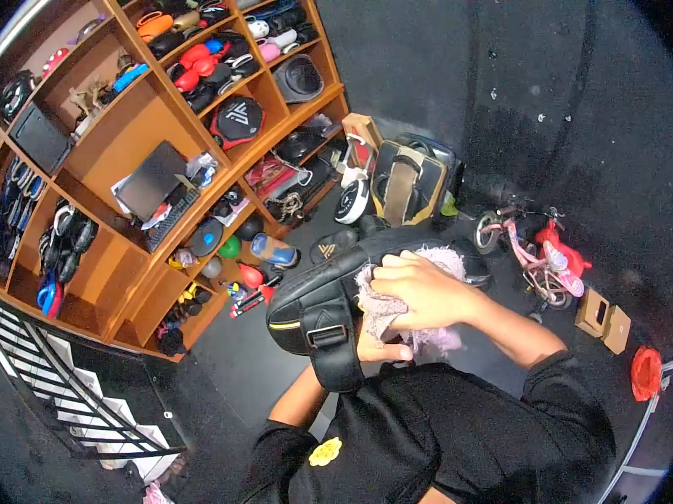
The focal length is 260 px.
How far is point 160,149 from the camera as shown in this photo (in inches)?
48.09

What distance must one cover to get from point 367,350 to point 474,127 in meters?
1.463

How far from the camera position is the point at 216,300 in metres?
1.827

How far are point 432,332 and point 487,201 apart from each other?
4.780ft

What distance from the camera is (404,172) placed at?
1466mm

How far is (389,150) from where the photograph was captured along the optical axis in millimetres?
1497

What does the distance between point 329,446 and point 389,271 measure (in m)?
0.249

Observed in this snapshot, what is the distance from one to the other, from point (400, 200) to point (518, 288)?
0.947 meters

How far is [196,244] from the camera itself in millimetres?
1624

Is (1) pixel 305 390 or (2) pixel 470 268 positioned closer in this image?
(1) pixel 305 390

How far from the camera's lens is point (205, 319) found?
70.20 inches

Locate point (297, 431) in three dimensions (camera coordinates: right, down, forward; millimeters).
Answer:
(-70, 329, 387)

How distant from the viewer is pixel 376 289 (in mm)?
348

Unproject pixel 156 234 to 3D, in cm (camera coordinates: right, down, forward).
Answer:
(-104.8, -10.8, 124.4)

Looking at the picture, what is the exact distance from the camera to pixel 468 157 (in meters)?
1.370

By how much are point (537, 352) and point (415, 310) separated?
0.778 feet

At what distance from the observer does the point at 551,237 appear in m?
1.183

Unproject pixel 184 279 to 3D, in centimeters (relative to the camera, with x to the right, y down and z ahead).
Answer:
(-109.4, 19.2, 163.7)

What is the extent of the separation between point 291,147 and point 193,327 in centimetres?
158.5
